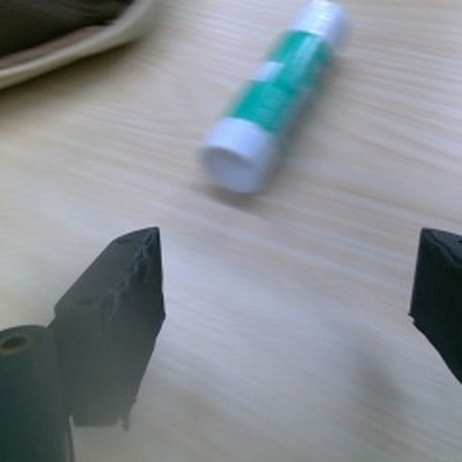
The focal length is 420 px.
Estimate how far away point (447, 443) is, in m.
0.12
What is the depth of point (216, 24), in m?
0.23
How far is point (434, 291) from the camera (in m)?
0.09
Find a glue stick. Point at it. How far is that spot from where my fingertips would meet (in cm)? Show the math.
Where the fingertips would meet: pixel (284, 255), depth ≈ 11.2 cm
Glue stick: pixel (241, 151), depth ≈ 14.8 cm
Forward = object depth − fingertip depth = 14.8 − 11.2 = 3.6 cm
Right of the fingertips ≈ -1.2 cm
Down from the fingertips ≈ -3.5 cm
Distance = √(forward² + right² + down²) = √(3.6² + (-1.2)² + (-3.5)²) = 5.2 cm
